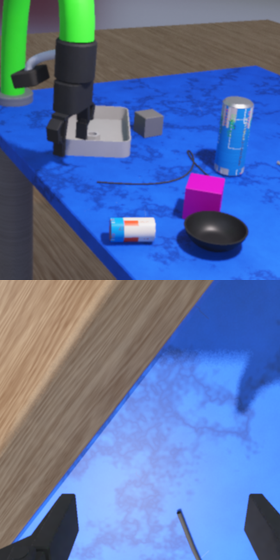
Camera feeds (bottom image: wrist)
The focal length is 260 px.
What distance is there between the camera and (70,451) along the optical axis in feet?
3.69

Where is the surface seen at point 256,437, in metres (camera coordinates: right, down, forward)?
(0.075, 0.011, 0.161)

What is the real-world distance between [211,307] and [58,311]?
0.96m

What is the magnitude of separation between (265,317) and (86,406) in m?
0.97

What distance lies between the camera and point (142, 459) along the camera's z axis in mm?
169

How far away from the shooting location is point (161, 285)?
3.066 feet

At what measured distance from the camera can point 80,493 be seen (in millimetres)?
177

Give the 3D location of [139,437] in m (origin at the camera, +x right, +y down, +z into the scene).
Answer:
(0.000, 0.011, 0.165)

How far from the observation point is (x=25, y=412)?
42.71 inches

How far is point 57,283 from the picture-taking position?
951mm

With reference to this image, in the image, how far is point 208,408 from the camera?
0.517ft

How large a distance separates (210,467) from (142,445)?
4.8 cm

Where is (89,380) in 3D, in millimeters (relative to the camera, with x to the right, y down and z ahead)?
(-202, -157, 1038)

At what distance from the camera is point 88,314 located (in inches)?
38.30

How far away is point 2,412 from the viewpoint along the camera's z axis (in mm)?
1090

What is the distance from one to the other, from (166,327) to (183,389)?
884mm
